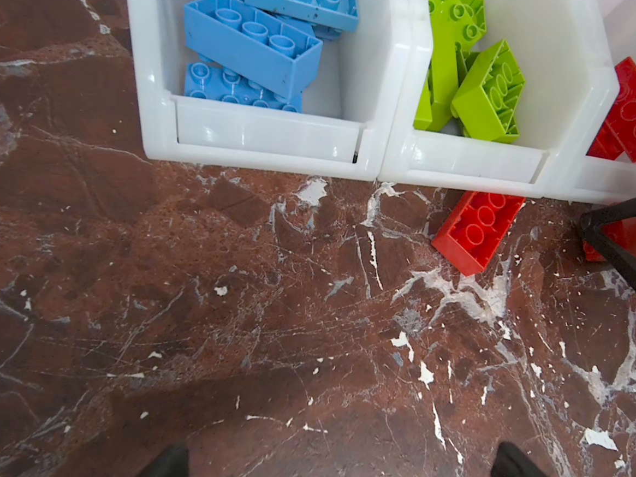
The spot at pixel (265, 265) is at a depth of 20.9 centimeters.
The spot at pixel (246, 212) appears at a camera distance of 21.6 centimeters.
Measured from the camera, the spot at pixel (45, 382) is 17.1 centimeters away.
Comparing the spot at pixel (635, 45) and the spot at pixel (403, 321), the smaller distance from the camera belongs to the spot at pixel (403, 321).
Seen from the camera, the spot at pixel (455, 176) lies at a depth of 21.5 centimeters.
